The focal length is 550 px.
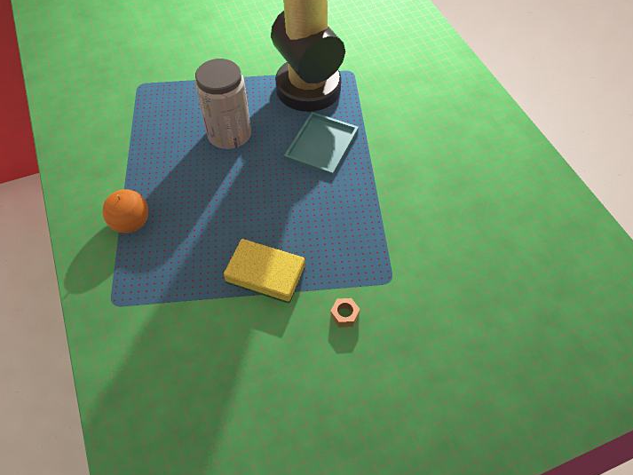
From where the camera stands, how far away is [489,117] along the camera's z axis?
42.75 inches

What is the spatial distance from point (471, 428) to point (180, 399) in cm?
40.9

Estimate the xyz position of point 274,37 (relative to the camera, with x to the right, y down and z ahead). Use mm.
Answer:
(-78, -373, 1034)

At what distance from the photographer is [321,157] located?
102.7cm

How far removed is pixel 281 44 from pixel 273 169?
230 millimetres

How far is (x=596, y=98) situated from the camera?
2.25 metres

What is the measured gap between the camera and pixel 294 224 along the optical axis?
3.118ft

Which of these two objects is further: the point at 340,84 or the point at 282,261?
the point at 340,84

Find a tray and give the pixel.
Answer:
[321, 144]

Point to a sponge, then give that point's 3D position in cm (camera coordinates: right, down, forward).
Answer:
(265, 271), at (-8.1, 5.3, 86.7)

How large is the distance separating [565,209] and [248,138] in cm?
58.7

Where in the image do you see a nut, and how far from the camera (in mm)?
(346, 305), 856 mm

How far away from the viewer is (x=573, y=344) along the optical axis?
0.83 m

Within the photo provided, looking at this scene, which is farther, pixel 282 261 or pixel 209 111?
pixel 209 111

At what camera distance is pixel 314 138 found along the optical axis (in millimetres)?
1054

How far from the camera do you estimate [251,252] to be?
886mm

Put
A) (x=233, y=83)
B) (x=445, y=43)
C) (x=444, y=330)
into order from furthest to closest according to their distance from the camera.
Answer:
(x=445, y=43)
(x=233, y=83)
(x=444, y=330)

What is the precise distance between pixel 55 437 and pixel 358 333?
3.680ft

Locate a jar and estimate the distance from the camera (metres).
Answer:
(223, 103), 0.940 metres

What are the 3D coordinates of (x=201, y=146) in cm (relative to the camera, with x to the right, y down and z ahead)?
(-21.8, -17.1, 104.6)

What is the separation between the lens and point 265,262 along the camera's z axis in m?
0.88
